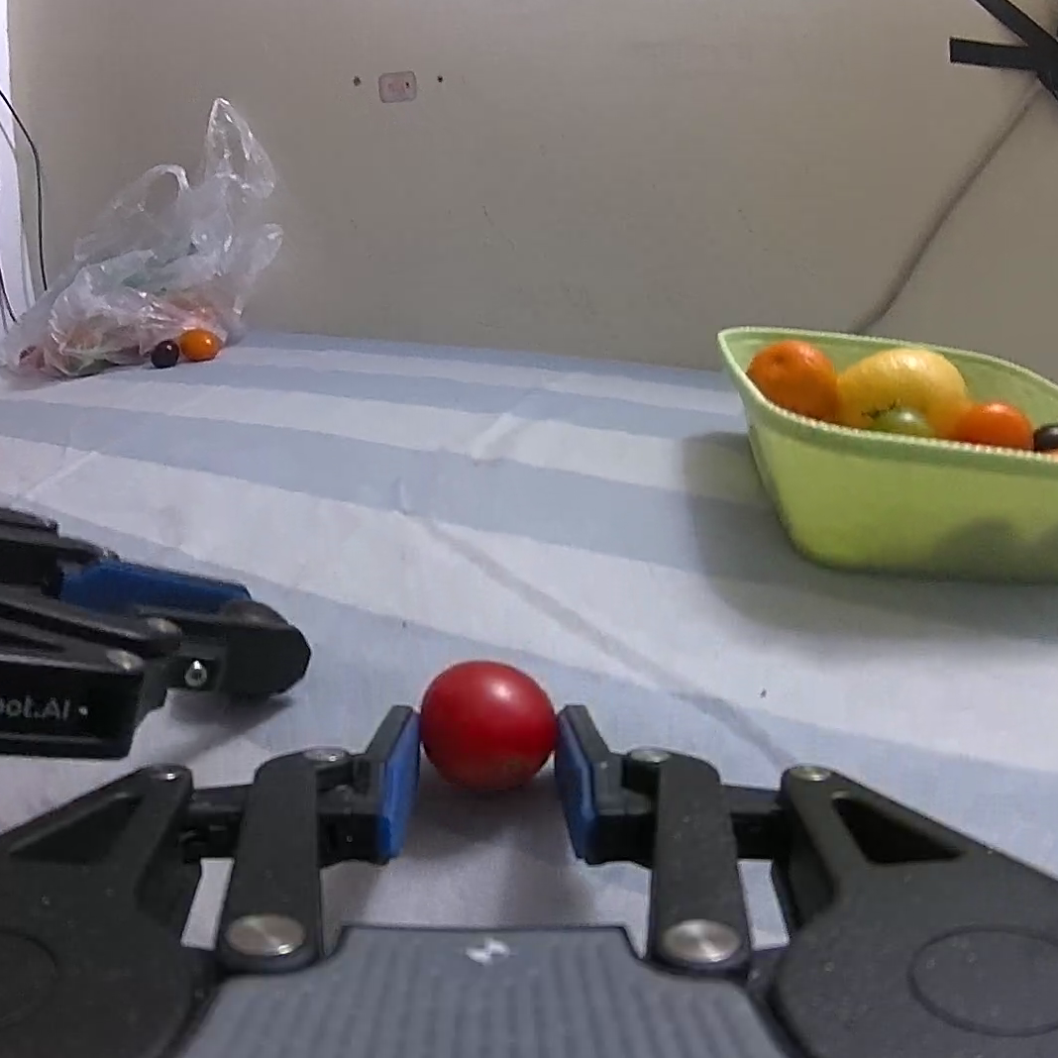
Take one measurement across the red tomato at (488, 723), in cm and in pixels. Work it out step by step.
Real size ≈ 2.6 cm
Edge pixels: (488, 661), (488, 792)
Size in pixels = 792 − 661 = 131 px
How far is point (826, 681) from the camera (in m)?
0.182
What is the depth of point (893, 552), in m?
0.217
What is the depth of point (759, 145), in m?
0.416
